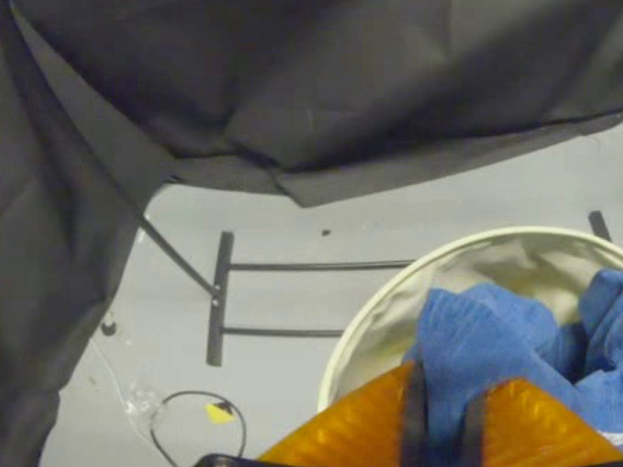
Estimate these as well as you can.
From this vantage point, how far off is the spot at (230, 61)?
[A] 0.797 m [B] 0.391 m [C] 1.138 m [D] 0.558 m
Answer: A
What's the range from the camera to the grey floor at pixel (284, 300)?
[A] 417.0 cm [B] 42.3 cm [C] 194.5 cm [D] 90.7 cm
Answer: D
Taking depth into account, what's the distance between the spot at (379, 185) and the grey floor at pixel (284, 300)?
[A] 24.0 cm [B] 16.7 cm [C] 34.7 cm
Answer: C
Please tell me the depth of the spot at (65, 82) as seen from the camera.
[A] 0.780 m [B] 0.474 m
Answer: A
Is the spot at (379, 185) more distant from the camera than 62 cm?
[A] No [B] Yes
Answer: B
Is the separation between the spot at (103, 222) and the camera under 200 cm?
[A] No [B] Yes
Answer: B
